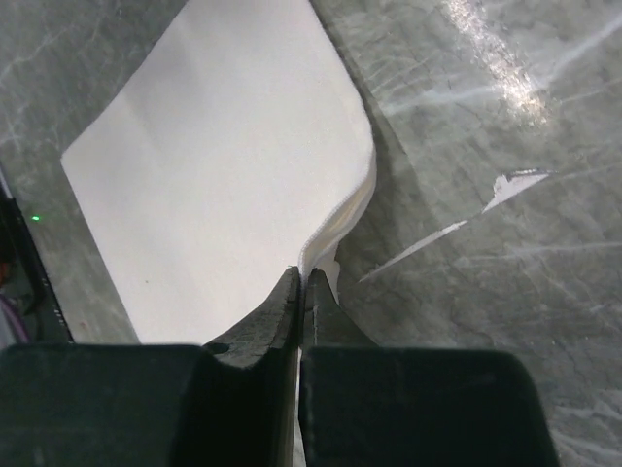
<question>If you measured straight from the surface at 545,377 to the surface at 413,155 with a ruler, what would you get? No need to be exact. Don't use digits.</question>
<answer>one hundred thirteen millimetres</answer>
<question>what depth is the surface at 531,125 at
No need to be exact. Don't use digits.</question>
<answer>one hundred fifty-three millimetres</answer>
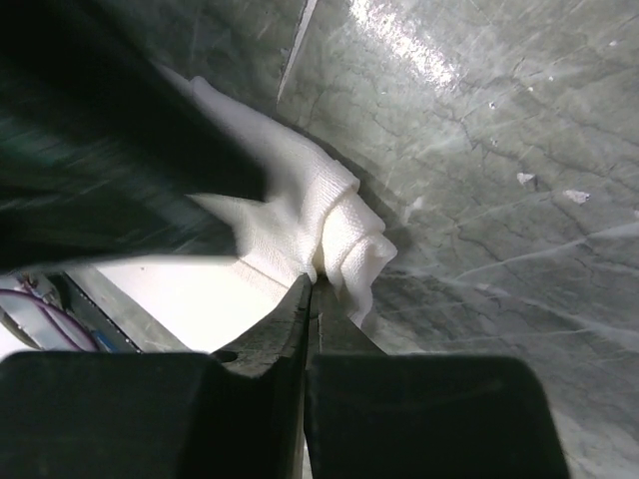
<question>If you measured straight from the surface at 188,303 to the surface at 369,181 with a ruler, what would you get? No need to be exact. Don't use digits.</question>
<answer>one hundred fifty millimetres</answer>
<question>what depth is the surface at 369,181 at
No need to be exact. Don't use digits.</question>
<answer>one hundred eighteen millimetres</answer>
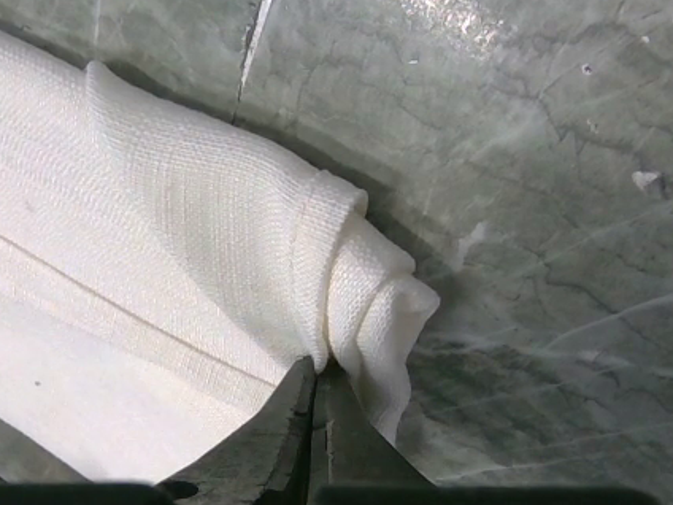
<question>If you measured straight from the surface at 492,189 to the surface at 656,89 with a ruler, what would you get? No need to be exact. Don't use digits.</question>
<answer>twenty-nine millimetres</answer>
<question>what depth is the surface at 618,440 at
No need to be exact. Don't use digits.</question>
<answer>one hundred twenty-one millimetres</answer>
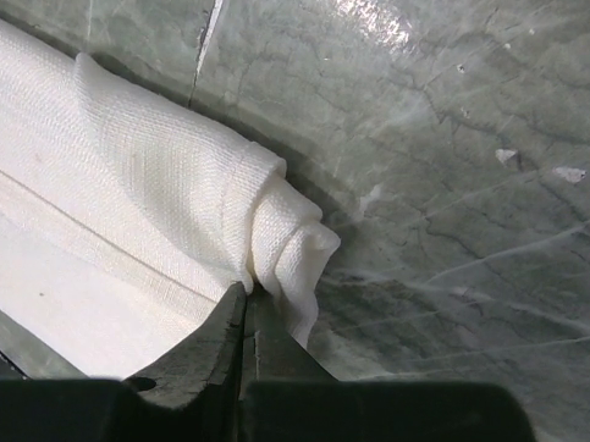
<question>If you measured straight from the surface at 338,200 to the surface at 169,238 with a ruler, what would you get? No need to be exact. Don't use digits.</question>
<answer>fifty-two millimetres</answer>
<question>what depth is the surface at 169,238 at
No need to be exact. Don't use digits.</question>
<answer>one hundred thirty-nine millimetres</answer>
